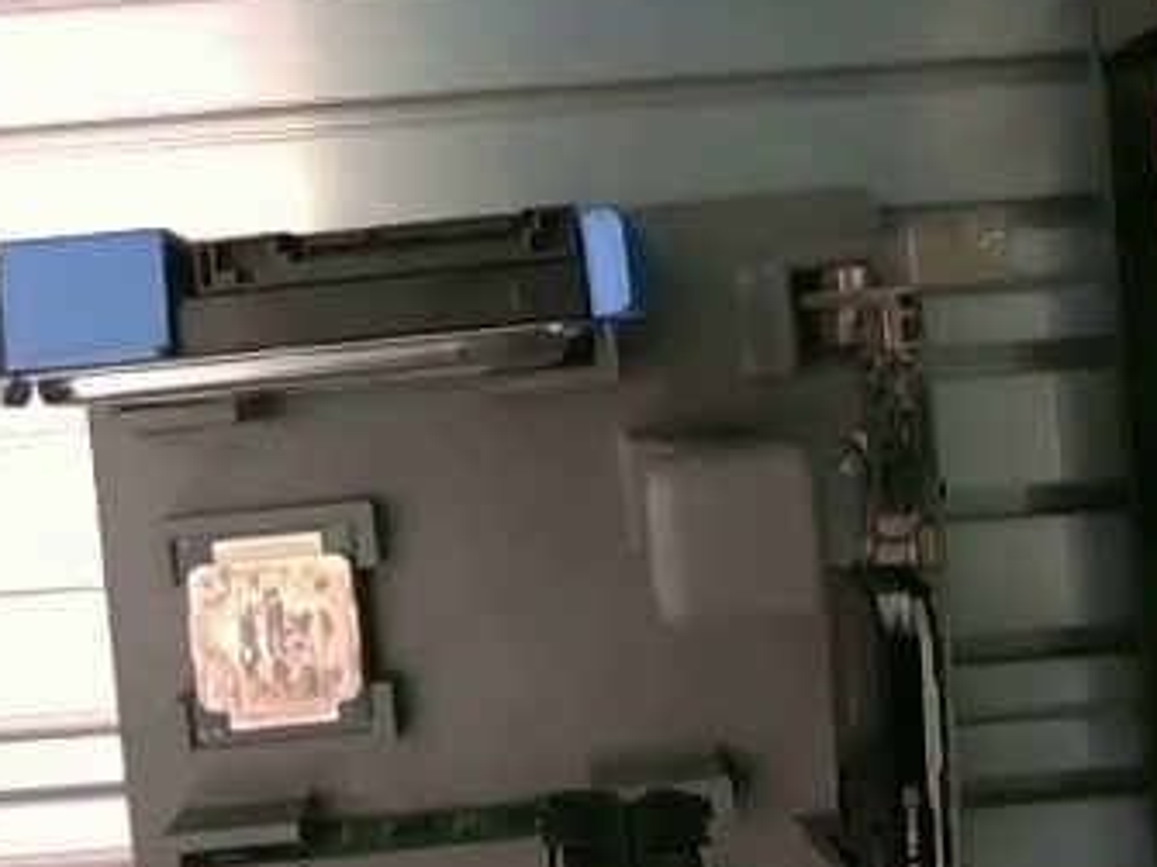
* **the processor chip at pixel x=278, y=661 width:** 44 mm
